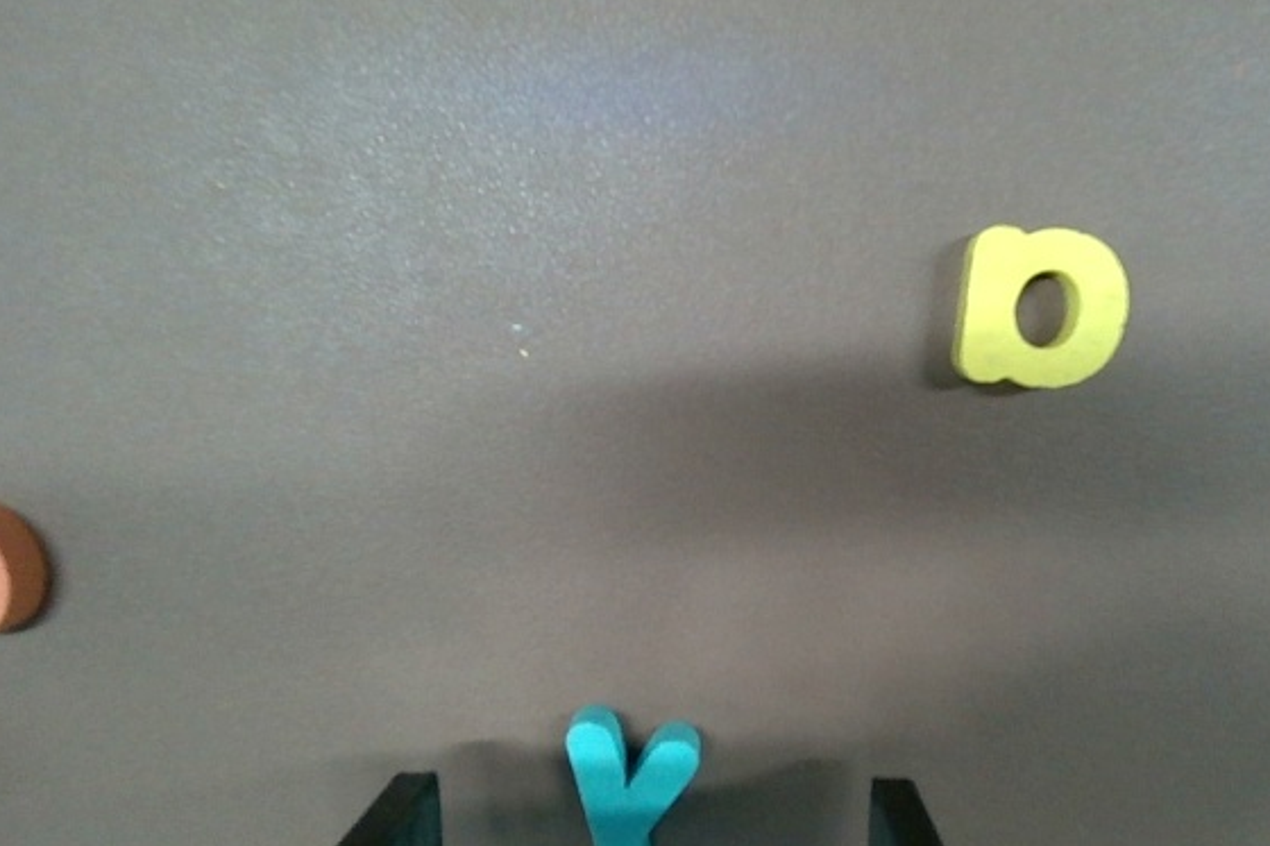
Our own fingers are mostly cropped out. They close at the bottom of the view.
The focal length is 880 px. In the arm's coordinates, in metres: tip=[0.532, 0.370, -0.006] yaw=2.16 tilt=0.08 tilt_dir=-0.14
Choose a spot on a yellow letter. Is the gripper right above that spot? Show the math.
Yellow letter: at (1010, 259)
Where the gripper would land: (662, 810)
Error right in the image ≈ 0.058 m
Error up in the image ≈ 0.099 m
Image right, in the arm's axes = (cos(yaw), sin(yaw)) = (cos(2.16), sin(2.16)) = (-0.556, 0.831)
Image up, in the arm's axes = (-sin(yaw), cos(yaw)) = (-0.831, -0.556)
Move = error right × image right + error up × image up = 0.058 × (-0.556, 0.831) + 0.099 × (-0.831, -0.556) = (-0.115, -0.007) m
New position = tip + move = (0.532, 0.370) + (-0.115, -0.007) = (0.417, 0.363) m
Distance to move = √((-0.115)² + (-0.007)²) = 0.115 m
Lined up (within 0.02 m)? 0.115 ≥ 0.02, so no
